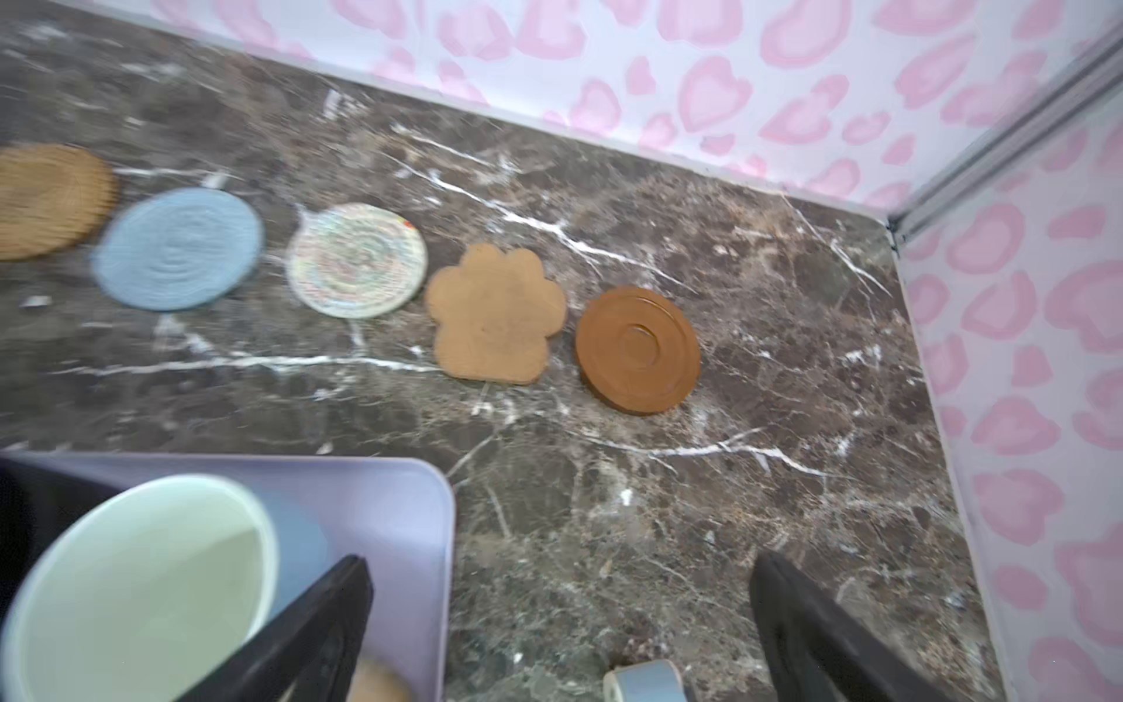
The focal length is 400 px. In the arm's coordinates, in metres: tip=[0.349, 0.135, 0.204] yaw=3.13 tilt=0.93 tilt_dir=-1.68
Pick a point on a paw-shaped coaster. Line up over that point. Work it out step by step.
Paw-shaped coaster: at (497, 308)
Spot straight below the gripper: (515, 565)
Error right in the image ≈ -0.023 m
Error up in the image ≈ 0.179 m
Image right, in the arm's axes = (cos(yaw), sin(yaw)) = (cos(3.13), sin(3.13)) = (-1.000, 0.012)
Image up, in the arm's axes = (-sin(yaw), cos(yaw)) = (-0.012, -1.000)
Move = error right × image right + error up × image up = -0.023 × (-1.000, 0.012) + 0.179 × (-0.012, -1.000) = (0.021, -0.179) m
Target = tip + move = (0.349, 0.135) + (0.021, -0.179) = (0.370, -0.044) m
Length of the move = √(0.021² + (-0.179)²) = 0.180 m
Lined up already (within 0.02 m)? 0.180 ≥ 0.02, so no
